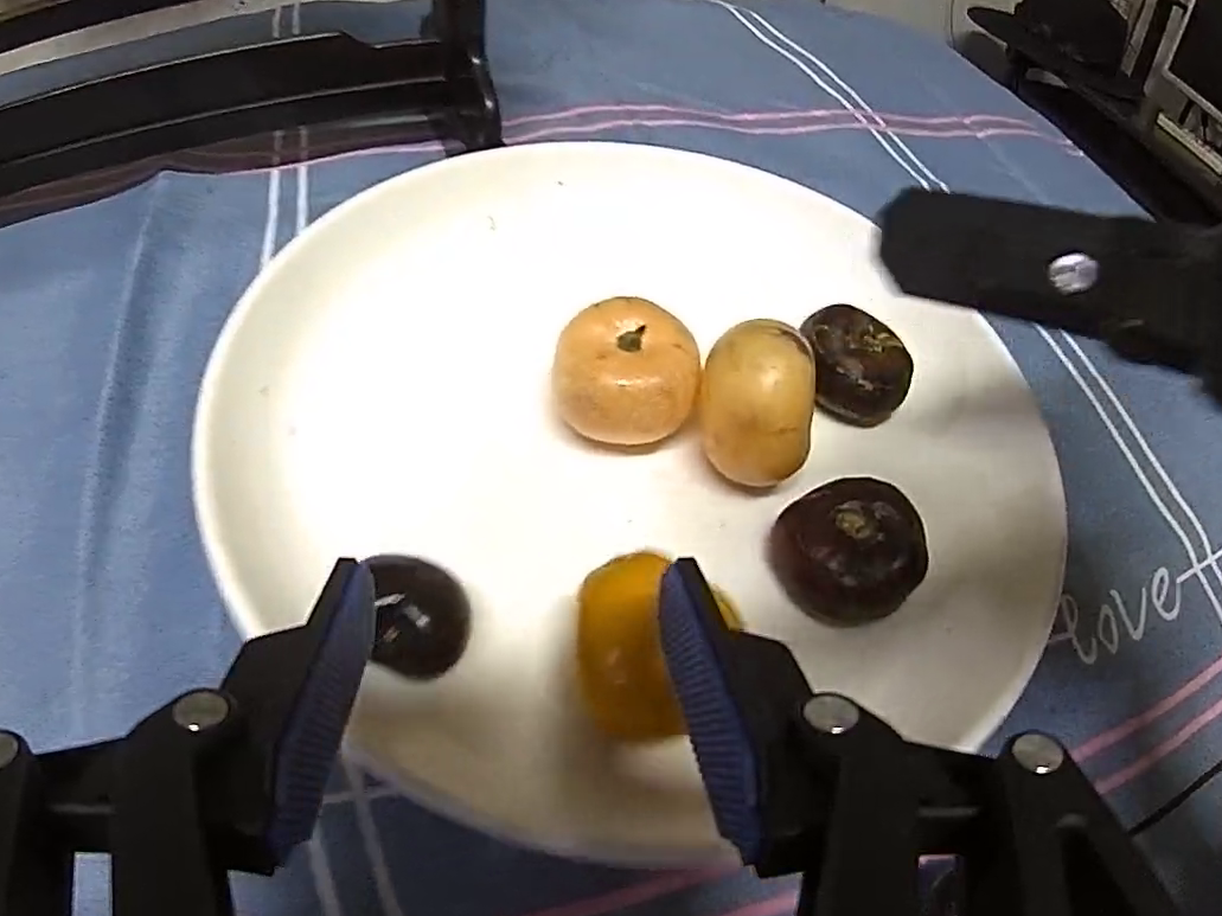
| the pale yellow-brown round fruit at pixel 627,365 width (inches) | 1.6 |
| farther of the dark glossy round plum at pixel 851,542 and the pale yellow-brown round fruit at pixel 627,365 | pale yellow-brown round fruit |
| lens-to-white oval plate distance (inches) | 8.7 |
